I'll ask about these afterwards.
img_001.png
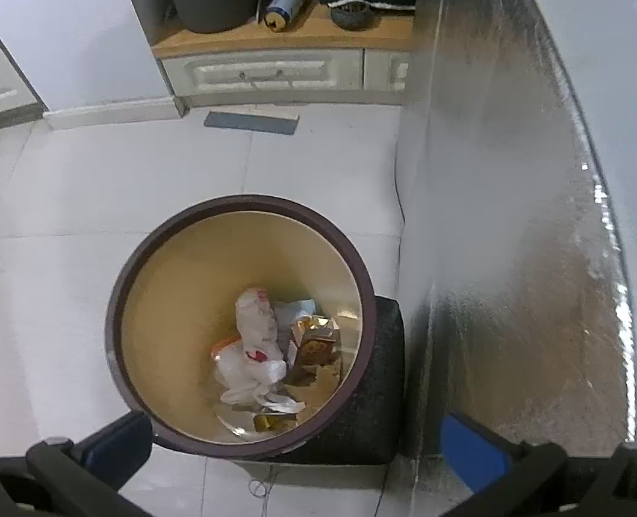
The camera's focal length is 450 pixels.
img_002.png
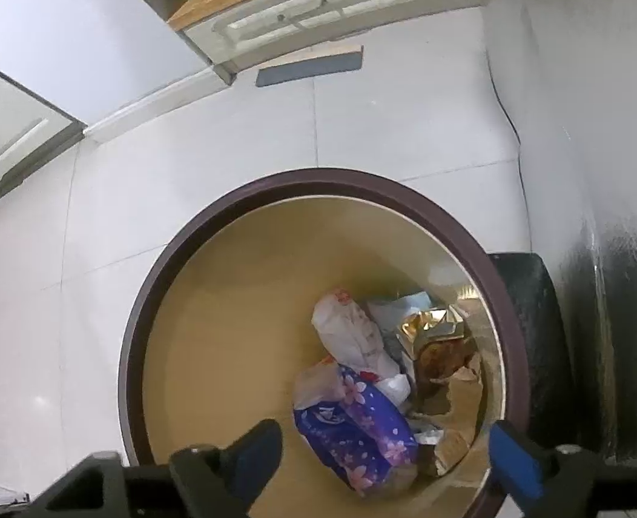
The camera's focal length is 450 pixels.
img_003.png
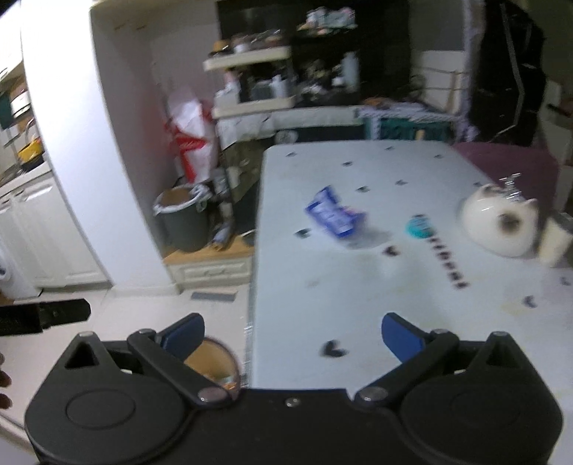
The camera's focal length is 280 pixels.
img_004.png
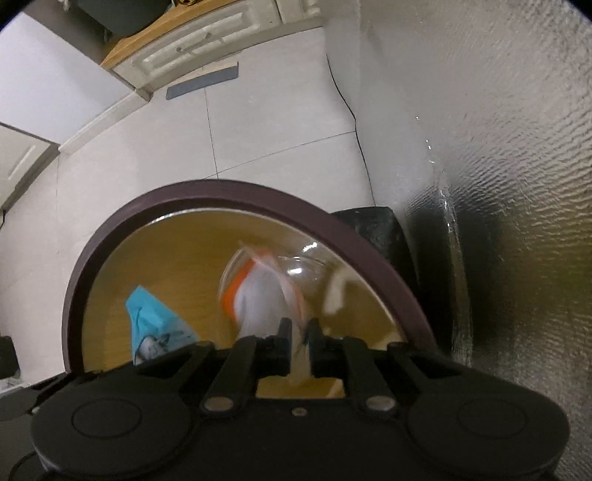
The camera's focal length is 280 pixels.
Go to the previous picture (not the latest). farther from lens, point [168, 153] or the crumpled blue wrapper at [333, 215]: Point [168, 153].
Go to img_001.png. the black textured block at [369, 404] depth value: 59.3 cm.
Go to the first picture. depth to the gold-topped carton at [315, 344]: 55.2 cm.
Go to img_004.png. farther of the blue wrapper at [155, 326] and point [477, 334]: Point [477, 334].
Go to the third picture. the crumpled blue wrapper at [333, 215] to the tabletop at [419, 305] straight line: 22.6 cm.
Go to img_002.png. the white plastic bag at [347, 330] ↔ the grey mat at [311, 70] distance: 72.1 cm.
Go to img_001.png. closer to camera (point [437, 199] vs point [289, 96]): Point [437, 199].
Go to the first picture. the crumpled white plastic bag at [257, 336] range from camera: 55.7 cm.
